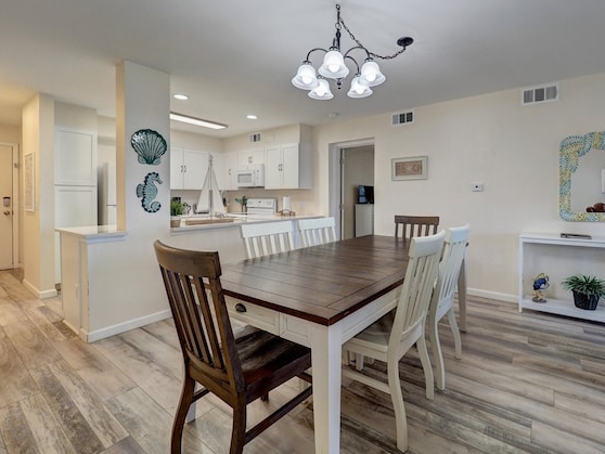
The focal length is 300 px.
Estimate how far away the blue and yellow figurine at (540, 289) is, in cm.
313.9
